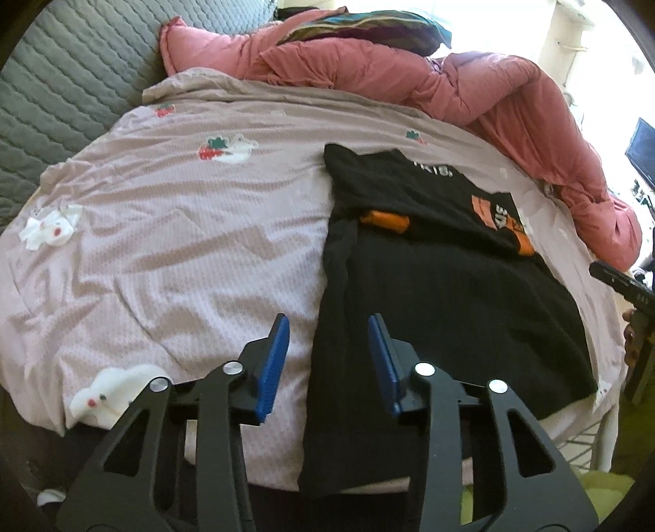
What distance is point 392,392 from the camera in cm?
7.1

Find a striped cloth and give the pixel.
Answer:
(367, 28)

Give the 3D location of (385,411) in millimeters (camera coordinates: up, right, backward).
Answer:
(-105, 40, -149)

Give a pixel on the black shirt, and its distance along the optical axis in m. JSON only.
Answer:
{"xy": [441, 311], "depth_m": 0.208}

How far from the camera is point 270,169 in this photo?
0.326 m

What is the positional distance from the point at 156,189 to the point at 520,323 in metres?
0.460

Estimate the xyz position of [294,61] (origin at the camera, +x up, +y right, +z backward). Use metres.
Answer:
(0.484, -0.080, -0.464)

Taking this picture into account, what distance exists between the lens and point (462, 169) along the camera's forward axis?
46.3 cm

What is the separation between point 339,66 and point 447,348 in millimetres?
632

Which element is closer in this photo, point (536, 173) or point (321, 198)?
point (321, 198)

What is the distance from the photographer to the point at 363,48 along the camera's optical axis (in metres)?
0.494

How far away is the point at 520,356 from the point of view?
0.189 m

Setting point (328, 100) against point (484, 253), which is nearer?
point (484, 253)

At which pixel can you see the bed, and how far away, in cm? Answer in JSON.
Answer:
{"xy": [173, 262], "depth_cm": 19.4}

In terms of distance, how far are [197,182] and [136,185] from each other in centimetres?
10.3

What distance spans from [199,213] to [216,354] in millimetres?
166

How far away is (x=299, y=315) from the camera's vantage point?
0.182m

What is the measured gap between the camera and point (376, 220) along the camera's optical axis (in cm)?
26.8

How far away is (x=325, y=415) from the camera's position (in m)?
0.140

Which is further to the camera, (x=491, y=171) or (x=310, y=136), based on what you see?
(x=491, y=171)
